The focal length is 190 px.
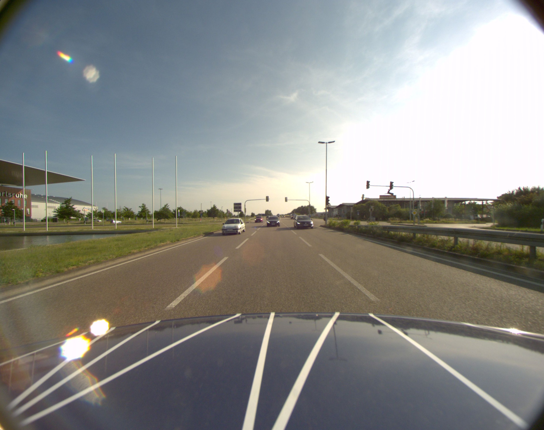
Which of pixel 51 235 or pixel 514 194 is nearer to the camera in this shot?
pixel 51 235

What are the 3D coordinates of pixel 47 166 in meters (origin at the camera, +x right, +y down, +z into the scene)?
(-33.70, -7.54, 28.50)

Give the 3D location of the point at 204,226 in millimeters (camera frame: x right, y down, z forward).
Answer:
(-11989, 1636, 33512)

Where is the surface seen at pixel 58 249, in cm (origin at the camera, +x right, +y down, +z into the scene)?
(-1364, 207, 1213)

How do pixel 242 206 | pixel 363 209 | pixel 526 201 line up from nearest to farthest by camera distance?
pixel 526 201
pixel 242 206
pixel 363 209

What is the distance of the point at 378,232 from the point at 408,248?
9.92 ft

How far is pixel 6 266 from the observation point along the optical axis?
26.1 ft

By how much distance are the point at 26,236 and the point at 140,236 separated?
2211 centimetres

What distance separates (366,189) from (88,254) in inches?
1177

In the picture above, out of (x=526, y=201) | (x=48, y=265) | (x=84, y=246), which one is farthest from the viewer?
(x=526, y=201)

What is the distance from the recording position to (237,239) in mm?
14014

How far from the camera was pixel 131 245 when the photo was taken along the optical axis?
533 inches

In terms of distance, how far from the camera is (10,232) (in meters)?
26.9

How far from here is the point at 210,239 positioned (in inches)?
577

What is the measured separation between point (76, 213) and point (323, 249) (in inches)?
3464

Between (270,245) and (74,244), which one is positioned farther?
(74,244)

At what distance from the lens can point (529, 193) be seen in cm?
2589

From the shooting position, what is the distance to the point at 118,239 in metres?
15.6

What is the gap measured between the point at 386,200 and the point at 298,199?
1363 inches

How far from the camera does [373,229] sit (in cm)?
1222

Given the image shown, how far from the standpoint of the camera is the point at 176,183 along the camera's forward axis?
31.7m

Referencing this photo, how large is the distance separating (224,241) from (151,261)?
5.43 meters

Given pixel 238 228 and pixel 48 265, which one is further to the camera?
pixel 238 228
